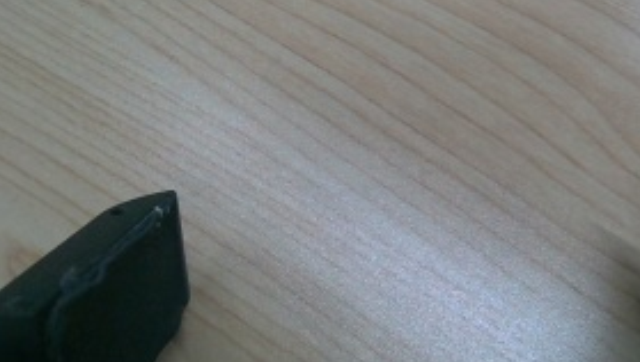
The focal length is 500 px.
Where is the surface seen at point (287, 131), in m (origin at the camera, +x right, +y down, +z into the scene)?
(-0.007, -0.011, 0.117)

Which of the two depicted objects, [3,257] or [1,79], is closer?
[3,257]

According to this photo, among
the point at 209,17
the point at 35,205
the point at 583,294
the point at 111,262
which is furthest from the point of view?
the point at 209,17

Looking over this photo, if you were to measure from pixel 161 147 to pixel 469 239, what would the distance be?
0.237 feet

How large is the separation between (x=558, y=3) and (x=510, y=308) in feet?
0.28

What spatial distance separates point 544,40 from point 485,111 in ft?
0.09

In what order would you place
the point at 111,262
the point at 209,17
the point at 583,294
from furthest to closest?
the point at 209,17 > the point at 583,294 > the point at 111,262

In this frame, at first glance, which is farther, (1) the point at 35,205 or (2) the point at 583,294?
(1) the point at 35,205

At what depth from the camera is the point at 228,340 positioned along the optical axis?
0.318 ft

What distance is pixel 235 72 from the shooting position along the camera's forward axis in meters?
0.13

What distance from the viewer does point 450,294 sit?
3.78 inches

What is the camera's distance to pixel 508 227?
10.1 centimetres

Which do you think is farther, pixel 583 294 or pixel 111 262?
pixel 583 294

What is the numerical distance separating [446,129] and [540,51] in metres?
0.04

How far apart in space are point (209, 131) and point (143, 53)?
32 mm

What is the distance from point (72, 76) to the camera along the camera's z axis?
0.13 metres

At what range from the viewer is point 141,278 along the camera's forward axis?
0.07 metres

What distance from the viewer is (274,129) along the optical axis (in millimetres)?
118

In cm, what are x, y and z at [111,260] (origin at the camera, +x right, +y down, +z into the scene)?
(-2.7, 1.0, 6.9)

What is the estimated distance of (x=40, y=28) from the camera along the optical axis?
0.14 metres

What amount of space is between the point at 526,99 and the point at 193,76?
3.22 inches

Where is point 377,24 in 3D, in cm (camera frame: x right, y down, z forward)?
(1.5, -4.1, 13.0)

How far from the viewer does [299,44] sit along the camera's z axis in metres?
0.13
